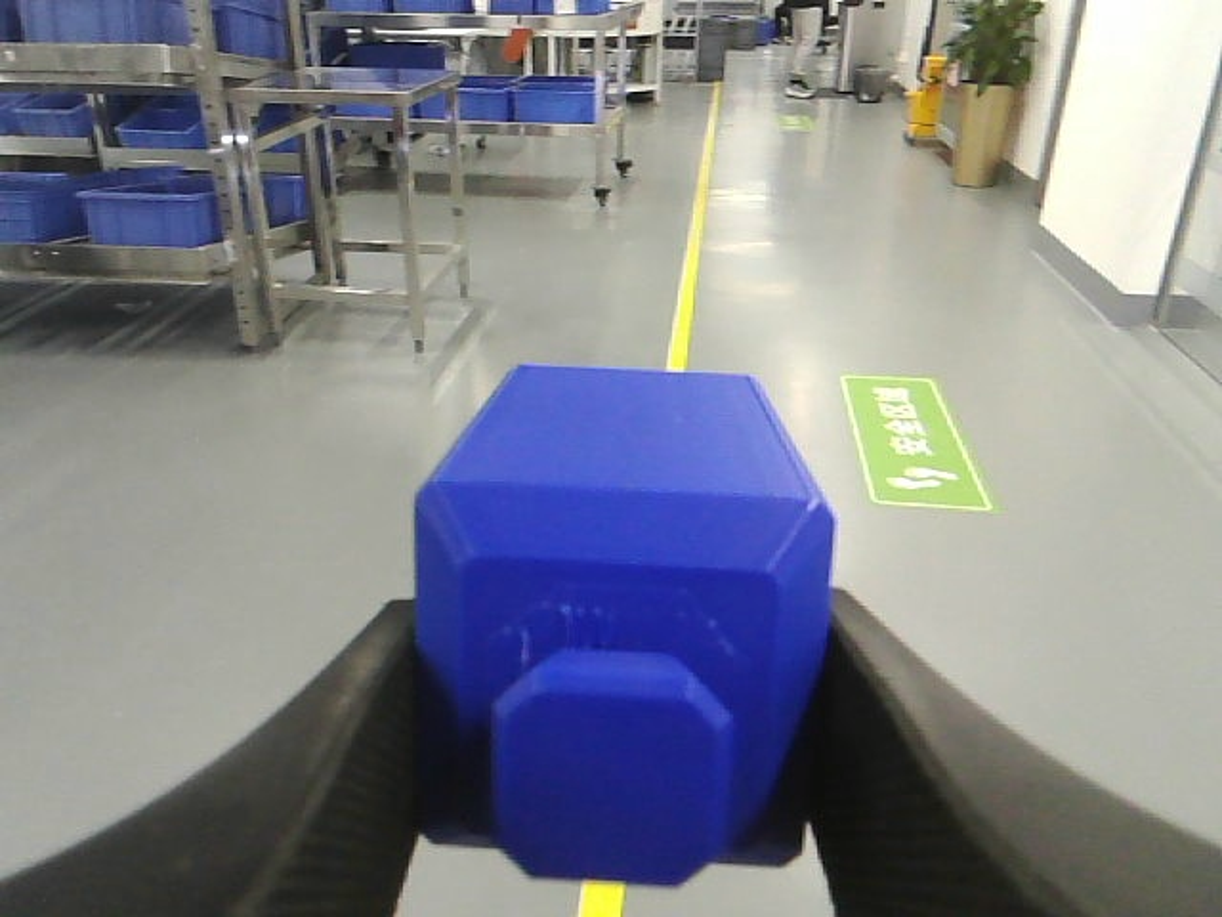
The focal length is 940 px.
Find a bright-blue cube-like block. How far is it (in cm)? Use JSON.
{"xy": [621, 554], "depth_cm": 10.2}
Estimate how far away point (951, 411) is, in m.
2.60
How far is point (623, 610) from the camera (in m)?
0.10
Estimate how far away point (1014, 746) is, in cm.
8.8
